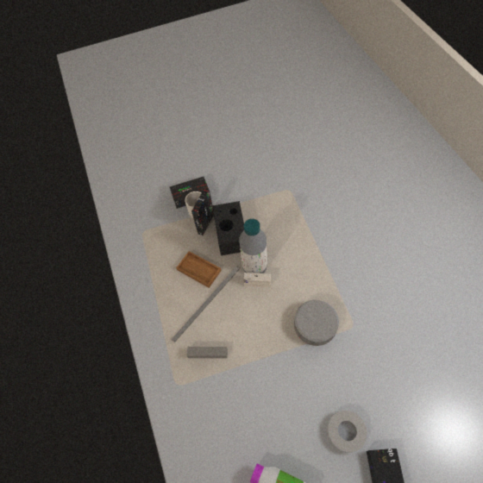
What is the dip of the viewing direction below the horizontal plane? about 59 degrees
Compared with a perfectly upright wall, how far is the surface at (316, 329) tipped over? about 90 degrees
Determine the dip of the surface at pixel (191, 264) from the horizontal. about 0 degrees
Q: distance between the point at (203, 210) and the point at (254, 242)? about 7 inches
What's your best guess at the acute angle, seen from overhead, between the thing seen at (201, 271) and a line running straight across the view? about 32 degrees
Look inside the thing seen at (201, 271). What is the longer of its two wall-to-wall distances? about 3 inches
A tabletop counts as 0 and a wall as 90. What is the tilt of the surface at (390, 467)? about 0 degrees
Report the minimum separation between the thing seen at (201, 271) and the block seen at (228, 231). about 1 inch
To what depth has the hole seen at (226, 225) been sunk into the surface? about 2 inches
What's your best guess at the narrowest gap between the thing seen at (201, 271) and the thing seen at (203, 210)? about 2 inches
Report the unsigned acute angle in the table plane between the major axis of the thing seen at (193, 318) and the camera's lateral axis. about 51 degrees
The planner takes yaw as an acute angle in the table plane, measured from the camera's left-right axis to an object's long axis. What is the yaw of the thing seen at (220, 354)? about 1 degree
